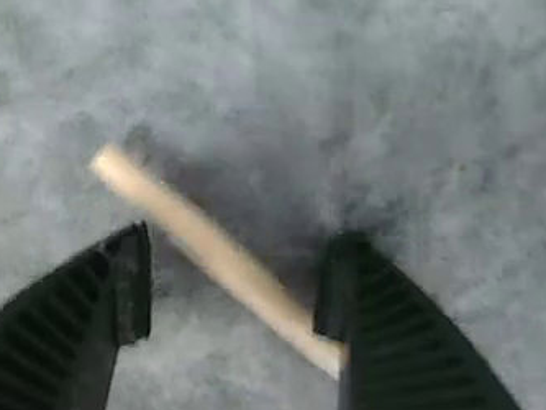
the spot at (410, 46) depth = 10.6 cm
lens-to-spot at (125, 251) distance = 11.5 cm
real distance the spot at (528, 220) to the spot at (125, 251) = 6.3 cm
